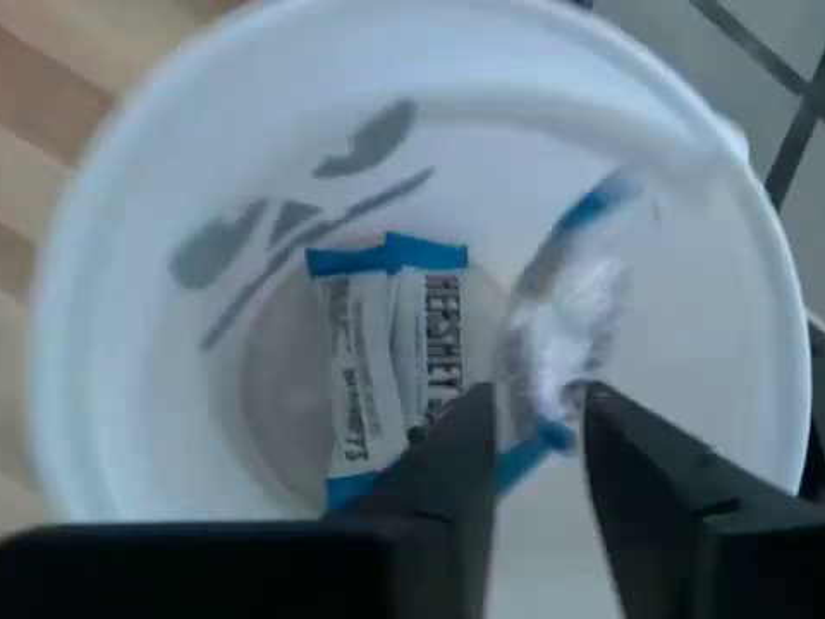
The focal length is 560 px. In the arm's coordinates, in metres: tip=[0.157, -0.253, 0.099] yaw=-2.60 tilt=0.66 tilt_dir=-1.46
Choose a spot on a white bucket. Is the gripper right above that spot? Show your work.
White bucket: pixel (140, 224)
Spot straight below the gripper: (432, 422)
Offset right in the picture ≈ -0.076 m
Offset up in the picture ≈ 0.029 m
Picture right, in the arm's axes = (cos(yaw), sin(yaw)) = (cos(-2.60), sin(-2.60)) = (-0.857, -0.516)
Picture up, in the arm's axes = (-sin(yaw), cos(yaw)) = (0.516, -0.857)
Move = offset right × picture right + offset up × picture up = -0.076 × (-0.857, -0.516) + 0.029 × (0.516, -0.857) = (0.080, 0.014) m
Target = tip + move = (0.157, -0.253) + (0.080, 0.014) = (0.237, -0.239) m
Distance to move = √(0.080² + 0.014²) = 0.081 m
Lined up (within 0.02 m)? 0.081 ≥ 0.02, so no
